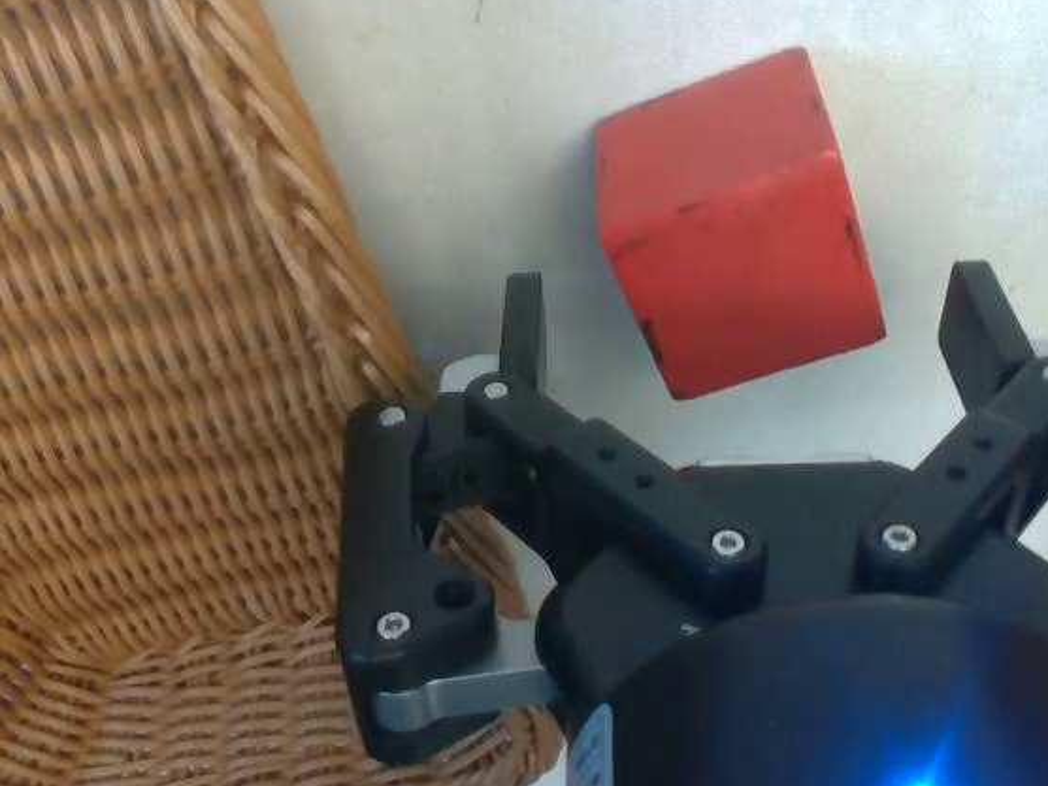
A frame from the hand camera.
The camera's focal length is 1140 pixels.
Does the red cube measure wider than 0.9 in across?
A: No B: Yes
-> B
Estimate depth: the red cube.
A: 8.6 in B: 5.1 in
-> A
